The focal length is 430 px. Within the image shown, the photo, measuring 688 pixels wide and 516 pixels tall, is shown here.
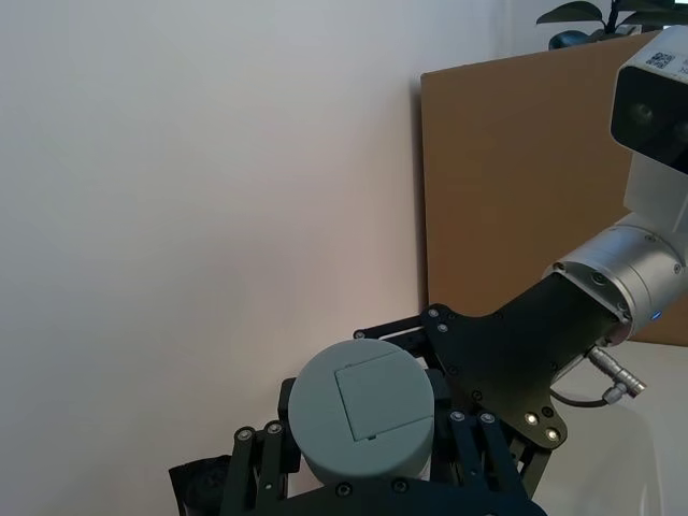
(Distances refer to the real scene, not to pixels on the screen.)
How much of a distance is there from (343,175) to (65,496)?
483mm

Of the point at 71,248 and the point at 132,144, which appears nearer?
the point at 71,248

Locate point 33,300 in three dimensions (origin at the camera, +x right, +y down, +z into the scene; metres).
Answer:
(-0.209, 0.033, 0.281)

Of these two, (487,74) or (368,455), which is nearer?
(368,455)

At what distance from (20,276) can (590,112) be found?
0.775m

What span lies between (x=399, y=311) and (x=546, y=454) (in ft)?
2.167

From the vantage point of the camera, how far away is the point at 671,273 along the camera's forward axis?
9.34 inches

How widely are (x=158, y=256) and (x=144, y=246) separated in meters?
0.016

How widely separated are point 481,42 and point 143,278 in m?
1.305

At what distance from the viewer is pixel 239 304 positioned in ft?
1.488

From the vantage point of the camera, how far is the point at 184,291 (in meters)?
0.390

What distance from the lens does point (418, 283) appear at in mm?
928

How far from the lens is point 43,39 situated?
28.1 centimetres

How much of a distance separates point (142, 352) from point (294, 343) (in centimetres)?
21.9

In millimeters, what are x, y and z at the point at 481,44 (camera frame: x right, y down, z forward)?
(420, -643, 1306)

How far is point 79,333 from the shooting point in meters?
0.307

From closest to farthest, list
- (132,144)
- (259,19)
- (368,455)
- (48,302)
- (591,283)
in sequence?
1. (368,455)
2. (591,283)
3. (48,302)
4. (132,144)
5. (259,19)

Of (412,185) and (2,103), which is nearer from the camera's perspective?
(2,103)

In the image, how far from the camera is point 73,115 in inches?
11.82

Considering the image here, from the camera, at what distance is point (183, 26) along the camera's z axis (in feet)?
1.227

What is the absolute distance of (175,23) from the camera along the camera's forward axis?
36.7cm

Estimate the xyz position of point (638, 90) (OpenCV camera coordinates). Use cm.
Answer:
(11.8, -6.5, 16.9)

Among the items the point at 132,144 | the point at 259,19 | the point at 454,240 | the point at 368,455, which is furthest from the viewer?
the point at 454,240
